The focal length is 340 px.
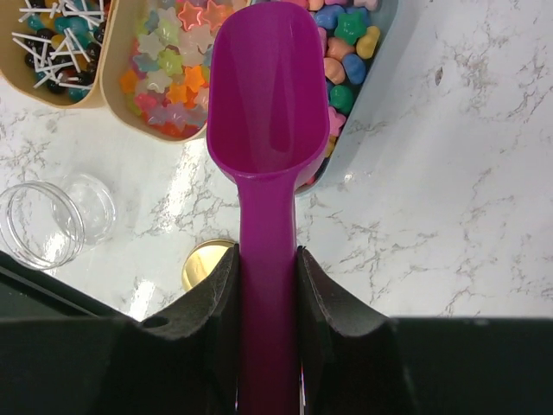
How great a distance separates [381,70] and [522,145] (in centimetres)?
13.3

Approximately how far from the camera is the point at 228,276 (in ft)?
0.349

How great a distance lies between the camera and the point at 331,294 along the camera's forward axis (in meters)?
0.092

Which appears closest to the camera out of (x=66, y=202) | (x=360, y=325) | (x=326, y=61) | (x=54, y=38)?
(x=360, y=325)

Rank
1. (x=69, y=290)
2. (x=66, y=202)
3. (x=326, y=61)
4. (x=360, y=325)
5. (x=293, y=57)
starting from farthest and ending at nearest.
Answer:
1. (x=69, y=290)
2. (x=66, y=202)
3. (x=326, y=61)
4. (x=293, y=57)
5. (x=360, y=325)

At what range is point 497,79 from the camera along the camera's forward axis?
0.886 feet

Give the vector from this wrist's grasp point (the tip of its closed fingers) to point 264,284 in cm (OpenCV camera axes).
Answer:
(-0.2, 0.7, -2.6)

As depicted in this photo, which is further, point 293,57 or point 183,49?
point 183,49

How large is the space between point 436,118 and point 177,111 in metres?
0.223

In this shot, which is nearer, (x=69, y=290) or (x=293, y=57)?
(x=293, y=57)

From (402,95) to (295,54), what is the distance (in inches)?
6.70

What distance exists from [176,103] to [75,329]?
11.33 inches

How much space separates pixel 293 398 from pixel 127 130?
299 mm

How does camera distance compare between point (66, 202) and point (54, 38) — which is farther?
point (66, 202)

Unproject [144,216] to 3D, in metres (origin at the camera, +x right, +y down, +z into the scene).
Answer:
(-0.136, 0.009, 0.351)

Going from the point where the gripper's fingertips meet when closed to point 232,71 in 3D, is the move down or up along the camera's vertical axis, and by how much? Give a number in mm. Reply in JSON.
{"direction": "up", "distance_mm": 81}

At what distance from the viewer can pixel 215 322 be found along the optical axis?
0.072 meters

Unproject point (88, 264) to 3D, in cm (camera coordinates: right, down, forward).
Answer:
(-21.0, 6.4, 37.8)

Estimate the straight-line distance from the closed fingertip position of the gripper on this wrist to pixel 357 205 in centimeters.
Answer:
18.4

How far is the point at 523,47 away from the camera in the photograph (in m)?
0.262

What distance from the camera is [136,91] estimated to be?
295 millimetres

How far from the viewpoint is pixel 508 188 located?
0.949ft

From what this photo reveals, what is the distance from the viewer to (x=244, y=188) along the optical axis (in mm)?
131

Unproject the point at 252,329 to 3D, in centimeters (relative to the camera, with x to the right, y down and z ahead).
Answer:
(-0.8, 4.3, 11.9)

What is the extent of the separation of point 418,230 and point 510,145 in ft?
0.335

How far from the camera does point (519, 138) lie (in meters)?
0.278

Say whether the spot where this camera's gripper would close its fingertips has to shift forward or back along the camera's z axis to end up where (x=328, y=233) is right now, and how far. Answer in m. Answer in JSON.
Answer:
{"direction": "forward", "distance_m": 0.175}
